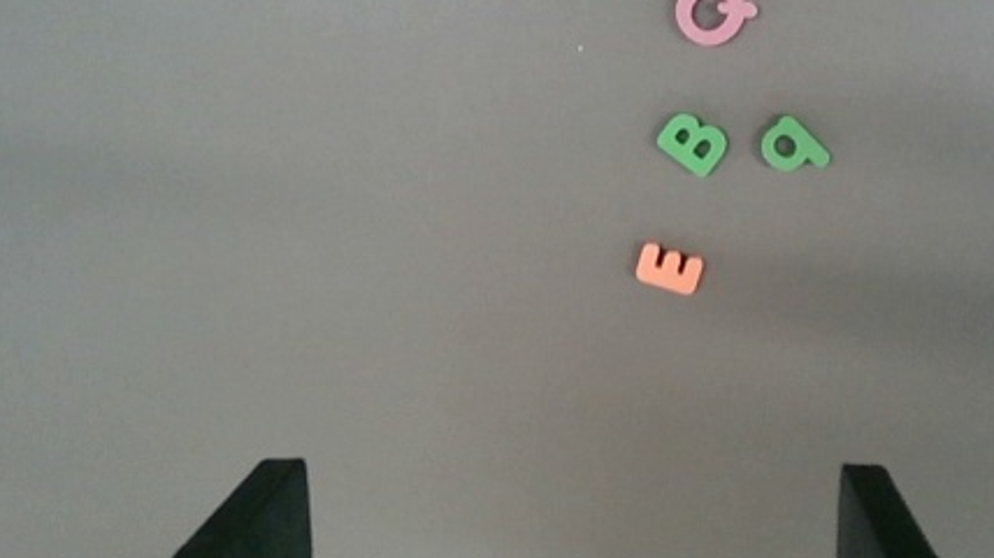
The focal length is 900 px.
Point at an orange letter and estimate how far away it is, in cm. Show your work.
Location: (670, 270)
Edge pixels: (636, 260), (703, 278)
Apparent size = √((703 − 636)² + (278 − 260)²) = 69 px
Actual size ≈ 3.6 cm
Distance from the camera = focal length × actual size ÷ apparent size = 900 × 3.6 ÷ 69 = 47.0 cm
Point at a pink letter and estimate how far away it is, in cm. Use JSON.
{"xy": [714, 17], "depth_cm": 44.6}
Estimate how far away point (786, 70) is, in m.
0.451
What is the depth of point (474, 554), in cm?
51.1
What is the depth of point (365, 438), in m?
0.500
